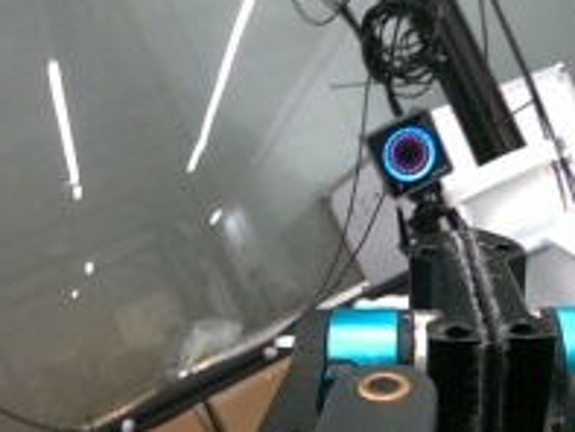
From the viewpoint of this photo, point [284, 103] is 2.78 m away.
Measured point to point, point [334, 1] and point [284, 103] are 1.43 m apart.
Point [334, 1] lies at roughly 1.35 m from the camera.
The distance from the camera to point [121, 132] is 2.59 m.
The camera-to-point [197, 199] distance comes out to 2.61 m.
